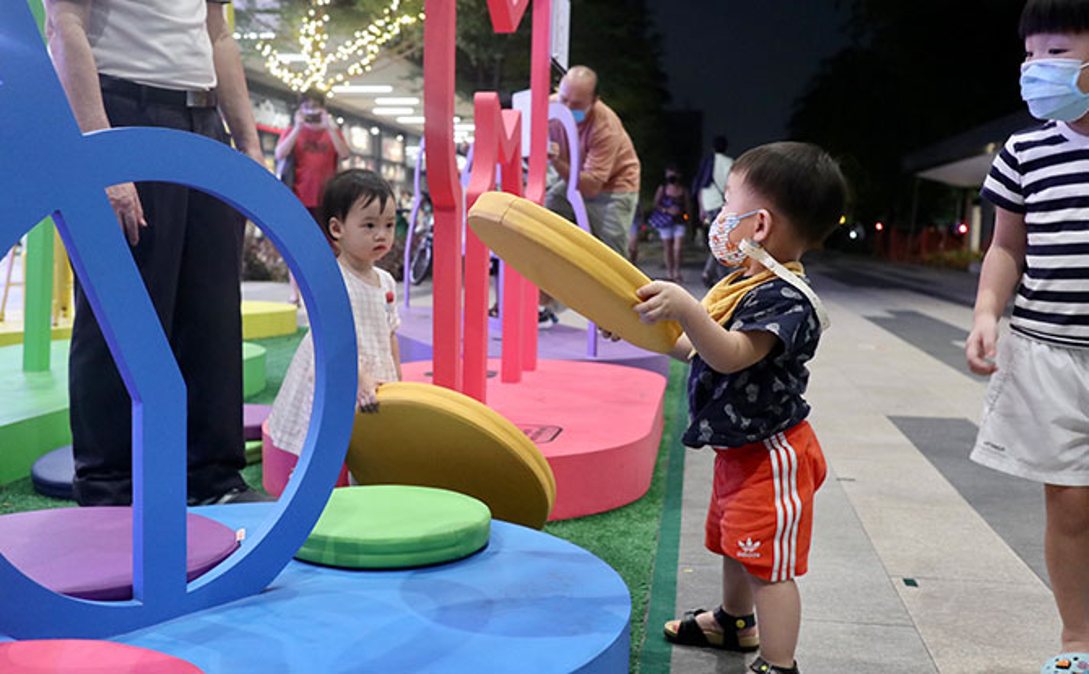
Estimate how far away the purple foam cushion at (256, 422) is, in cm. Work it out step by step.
Edge pixels: (257, 403), (257, 440)
Physical size ≈ 15.5 cm
Size in the image = 440 − 403 = 37 px
Focal length ≈ 970 px
Distance from the camera = focal length × physical size / size in the image = 970 × 15.5 / 37 = 406.4 cm
